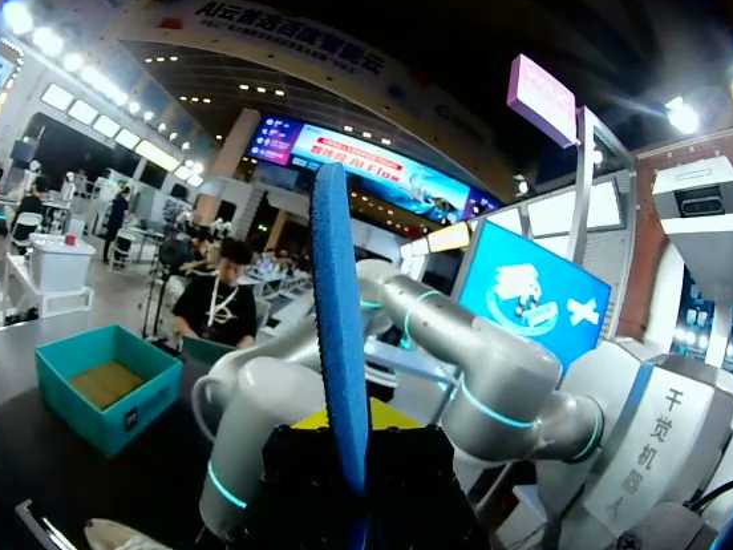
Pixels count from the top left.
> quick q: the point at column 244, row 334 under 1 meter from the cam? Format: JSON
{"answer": false}
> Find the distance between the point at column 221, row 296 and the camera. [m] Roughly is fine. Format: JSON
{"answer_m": 1.6}
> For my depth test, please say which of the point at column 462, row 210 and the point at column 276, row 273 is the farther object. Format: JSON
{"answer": "point at column 462, row 210"}
